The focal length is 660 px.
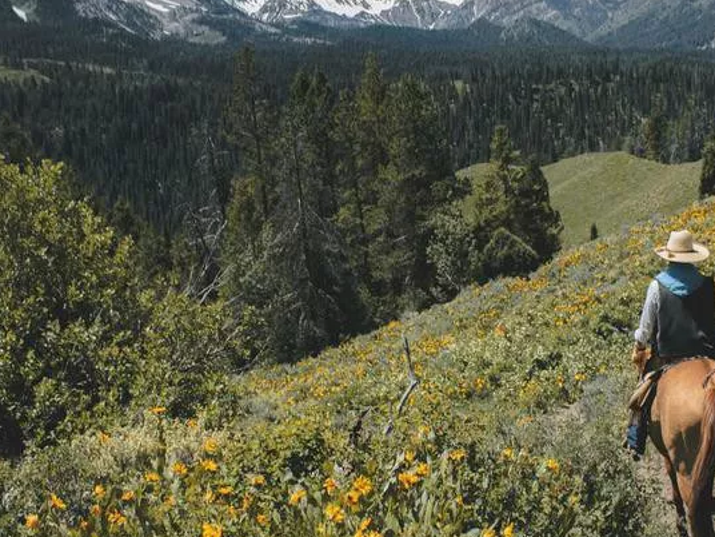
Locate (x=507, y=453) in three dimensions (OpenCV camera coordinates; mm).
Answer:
(1471, 1797, 6390)

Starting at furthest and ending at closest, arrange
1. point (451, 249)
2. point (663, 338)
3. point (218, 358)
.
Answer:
1. point (451, 249)
2. point (218, 358)
3. point (663, 338)

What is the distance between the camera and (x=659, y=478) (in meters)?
7.84

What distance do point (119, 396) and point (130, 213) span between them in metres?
63.5

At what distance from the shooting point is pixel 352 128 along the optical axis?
46418 mm

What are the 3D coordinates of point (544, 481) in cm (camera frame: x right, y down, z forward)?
(179, 202, 621)

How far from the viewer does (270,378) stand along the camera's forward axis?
79.8 ft

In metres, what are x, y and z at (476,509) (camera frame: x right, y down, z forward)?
(1.06, 2.12, 5.84)

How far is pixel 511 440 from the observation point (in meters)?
7.46

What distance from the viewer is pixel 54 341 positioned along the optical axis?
477 inches

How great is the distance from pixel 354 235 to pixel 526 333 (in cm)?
3048

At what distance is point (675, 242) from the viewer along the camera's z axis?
7166 mm

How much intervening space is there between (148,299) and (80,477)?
22.8ft

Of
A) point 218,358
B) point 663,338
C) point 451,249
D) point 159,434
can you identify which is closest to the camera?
point 663,338

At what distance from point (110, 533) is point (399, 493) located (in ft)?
8.07

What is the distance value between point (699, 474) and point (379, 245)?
122ft

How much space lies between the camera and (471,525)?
5.78 meters

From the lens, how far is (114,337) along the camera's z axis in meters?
13.1

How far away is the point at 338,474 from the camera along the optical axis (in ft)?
20.0

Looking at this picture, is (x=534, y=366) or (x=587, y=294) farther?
(x=587, y=294)

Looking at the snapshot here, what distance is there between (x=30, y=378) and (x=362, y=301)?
27358 millimetres

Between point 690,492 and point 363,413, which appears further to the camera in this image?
point 363,413

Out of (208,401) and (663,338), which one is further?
(208,401)
